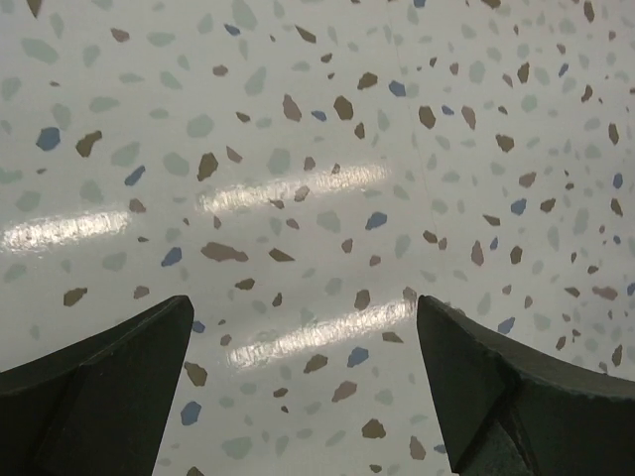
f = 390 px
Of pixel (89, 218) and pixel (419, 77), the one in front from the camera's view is pixel (89, 218).
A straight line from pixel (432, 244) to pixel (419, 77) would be 5 in long.
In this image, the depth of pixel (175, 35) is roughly 10 in.
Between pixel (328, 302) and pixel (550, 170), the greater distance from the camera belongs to pixel (550, 170).
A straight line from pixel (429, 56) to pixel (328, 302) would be 8 in long.
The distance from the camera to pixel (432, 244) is 12 in.
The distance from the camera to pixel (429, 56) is 12 in.
